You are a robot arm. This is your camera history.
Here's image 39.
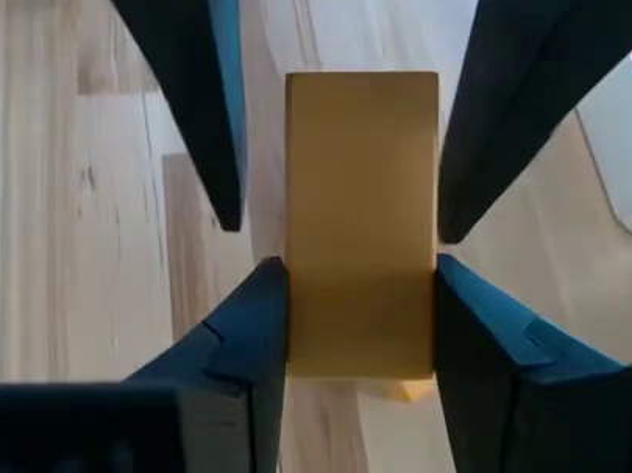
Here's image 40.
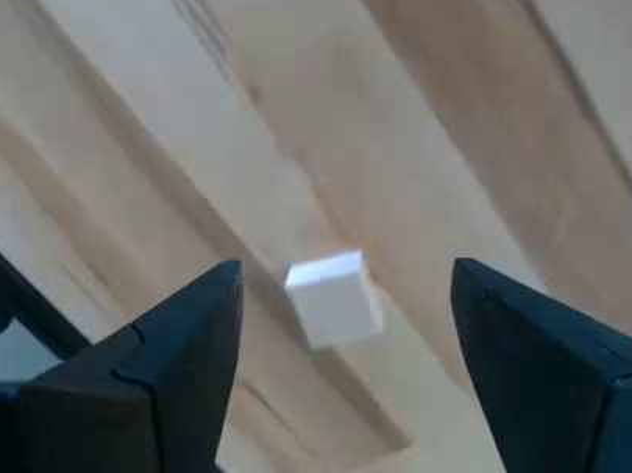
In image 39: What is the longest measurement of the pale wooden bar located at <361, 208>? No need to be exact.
about 6cm
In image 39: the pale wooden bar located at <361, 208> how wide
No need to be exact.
about 3cm
